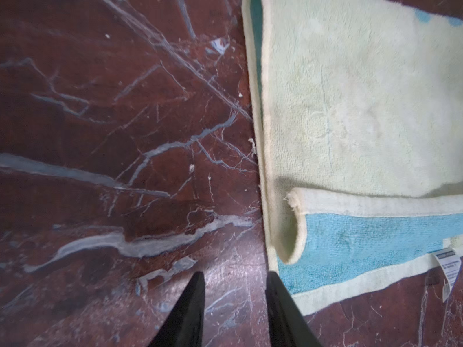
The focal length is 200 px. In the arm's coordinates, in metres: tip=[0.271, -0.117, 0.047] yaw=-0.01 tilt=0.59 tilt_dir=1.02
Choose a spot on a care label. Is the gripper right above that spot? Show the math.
Care label: at (448, 259)
Spot straight below the gripper: (214, 255)
Gap right in the image ≈ 0.243 m
Gap up in the image ≈ -0.030 m
Image right, in the arm's axes = (cos(yaw), sin(yaw)) = (cos(-0.01), sin(-0.01)) = (1.000, -0.010)
Image up, in the arm's axes = (-sin(yaw), cos(yaw)) = (0.010, 1.000)
Move = gap right × image right + gap up × image up = 0.243 × (1.000, -0.010) + (-0.030) × (0.010, 1.000) = (0.243, -0.032) m
Target = tip + move = (0.271, -0.117) + (0.243, -0.032) = (0.514, -0.149) m
Length of the move = √(0.243² + (-0.032)²) = 0.245 m
Lined up (within 0.02 m)? 0.245 ≥ 0.02, so no
